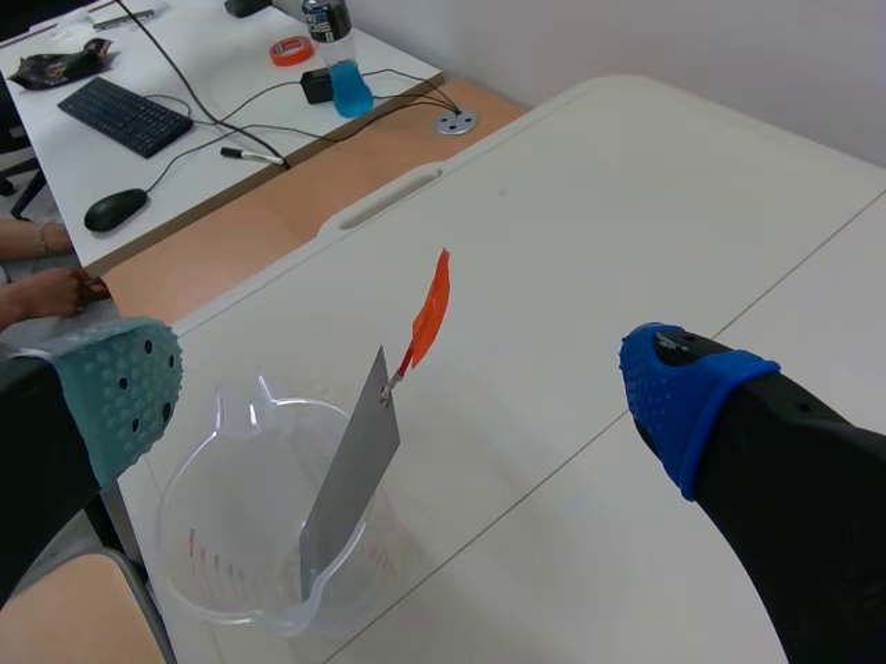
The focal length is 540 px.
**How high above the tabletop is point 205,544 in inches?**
It's 2.5 inches up.

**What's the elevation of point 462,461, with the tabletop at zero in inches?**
It's 0.0 inches up.

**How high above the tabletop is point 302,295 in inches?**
It's 0.0 inches up.

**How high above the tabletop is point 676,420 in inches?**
It's 7.9 inches up.

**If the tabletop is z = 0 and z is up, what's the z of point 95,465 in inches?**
Its height is 8.6 inches.

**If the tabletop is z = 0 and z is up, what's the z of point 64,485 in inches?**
Its height is 8.7 inches.

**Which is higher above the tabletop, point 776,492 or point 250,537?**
Point 776,492 is higher.

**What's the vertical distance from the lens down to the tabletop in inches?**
The camera is at 11.5 inches.

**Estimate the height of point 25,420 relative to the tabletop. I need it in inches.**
It's 9.2 inches up.

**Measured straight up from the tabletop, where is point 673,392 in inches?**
It's 8.0 inches up.

